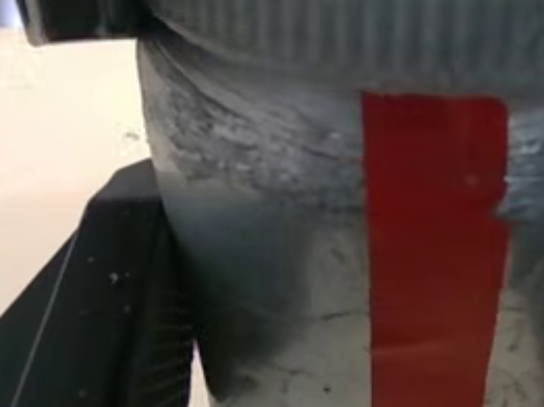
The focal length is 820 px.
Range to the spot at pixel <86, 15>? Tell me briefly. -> 5.3 centimetres, roughly.
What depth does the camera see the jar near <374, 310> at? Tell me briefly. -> Roughly 6.4 centimetres from the viewpoint.
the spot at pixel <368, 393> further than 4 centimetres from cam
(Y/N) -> Y.
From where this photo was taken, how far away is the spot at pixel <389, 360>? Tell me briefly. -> It's roughly 6.7 centimetres from the lens.
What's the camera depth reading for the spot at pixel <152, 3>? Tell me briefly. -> 5.9 centimetres, roughly.
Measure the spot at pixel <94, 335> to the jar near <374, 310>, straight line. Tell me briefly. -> roughly 2.1 centimetres
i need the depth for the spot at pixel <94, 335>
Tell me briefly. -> Approximately 6.4 centimetres.
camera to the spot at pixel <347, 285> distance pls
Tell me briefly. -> Maybe 6.3 centimetres.
